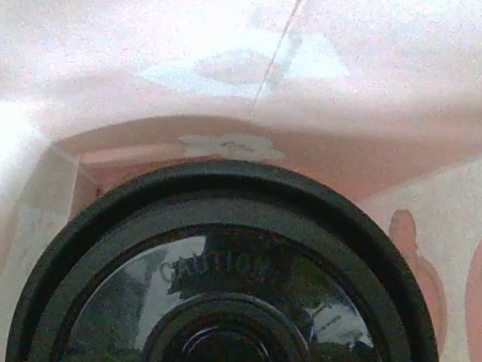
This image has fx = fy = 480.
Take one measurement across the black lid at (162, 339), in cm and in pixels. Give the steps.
True size ≈ 8.2 cm
Edges: (10, 339), (433, 339)
Size in the image = 433 - 10 = 423 px
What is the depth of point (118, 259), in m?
0.084
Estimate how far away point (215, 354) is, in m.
0.083
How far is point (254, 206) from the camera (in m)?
0.084
